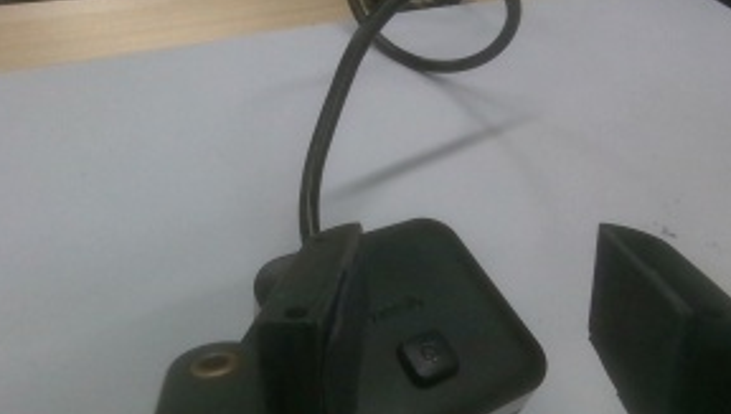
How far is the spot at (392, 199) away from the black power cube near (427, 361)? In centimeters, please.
About 12.8 centimeters.

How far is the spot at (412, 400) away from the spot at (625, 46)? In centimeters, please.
About 36.6 centimeters.

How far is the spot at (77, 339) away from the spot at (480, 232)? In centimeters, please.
About 15.7 centimeters.

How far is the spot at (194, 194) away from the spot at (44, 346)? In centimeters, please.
About 7.8 centimeters.

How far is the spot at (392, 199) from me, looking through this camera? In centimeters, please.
About 24.7 centimeters.

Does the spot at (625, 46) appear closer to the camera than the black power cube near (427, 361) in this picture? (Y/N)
N.

